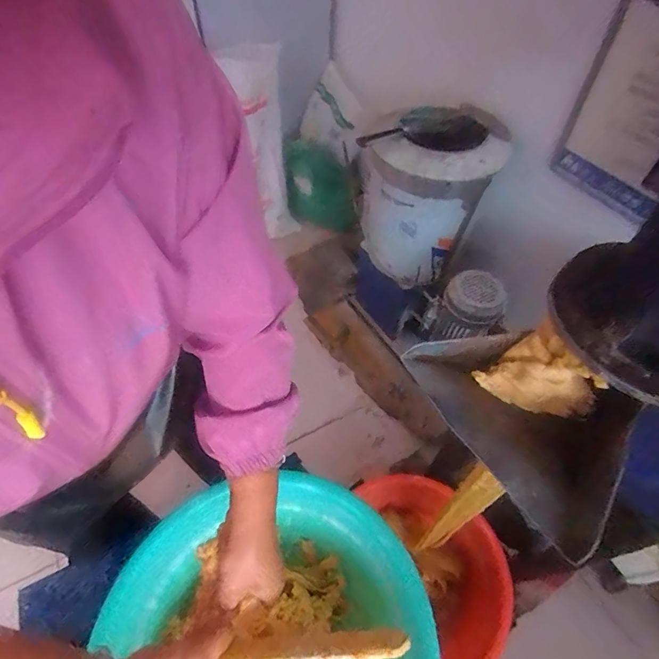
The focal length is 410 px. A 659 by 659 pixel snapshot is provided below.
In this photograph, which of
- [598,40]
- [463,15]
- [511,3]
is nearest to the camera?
[598,40]

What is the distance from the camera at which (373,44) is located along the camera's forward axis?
1.392 meters

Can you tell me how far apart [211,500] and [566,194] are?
3.479ft

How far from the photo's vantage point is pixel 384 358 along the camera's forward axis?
1.459 meters

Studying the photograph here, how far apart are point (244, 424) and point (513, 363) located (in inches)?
9.65

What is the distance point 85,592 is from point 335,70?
1.731 meters

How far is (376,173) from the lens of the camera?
107.4cm

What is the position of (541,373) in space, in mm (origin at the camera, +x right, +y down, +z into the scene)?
(164, 34, 316)

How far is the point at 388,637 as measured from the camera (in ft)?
1.291

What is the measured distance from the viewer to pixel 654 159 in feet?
2.577

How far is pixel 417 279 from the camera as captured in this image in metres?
1.275

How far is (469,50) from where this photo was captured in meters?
1.052

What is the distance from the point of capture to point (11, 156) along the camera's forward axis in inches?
5.58

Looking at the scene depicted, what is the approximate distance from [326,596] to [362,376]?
2.772 ft

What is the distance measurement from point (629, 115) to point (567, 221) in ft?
0.932

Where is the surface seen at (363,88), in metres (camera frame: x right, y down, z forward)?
(0.123, -0.876, 1.482)

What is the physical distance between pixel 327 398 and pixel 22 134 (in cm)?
133.9

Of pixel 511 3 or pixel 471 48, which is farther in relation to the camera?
pixel 471 48

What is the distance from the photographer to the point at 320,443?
4.387 feet

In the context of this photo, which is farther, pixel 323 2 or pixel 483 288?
pixel 323 2

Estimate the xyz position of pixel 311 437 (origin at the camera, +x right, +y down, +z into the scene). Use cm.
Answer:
(-6.0, 35.6, 134.3)

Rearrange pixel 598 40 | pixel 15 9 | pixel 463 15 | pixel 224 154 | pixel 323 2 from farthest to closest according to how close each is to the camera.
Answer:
pixel 323 2 > pixel 463 15 > pixel 598 40 > pixel 224 154 > pixel 15 9

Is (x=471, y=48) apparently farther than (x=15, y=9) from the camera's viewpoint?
Yes
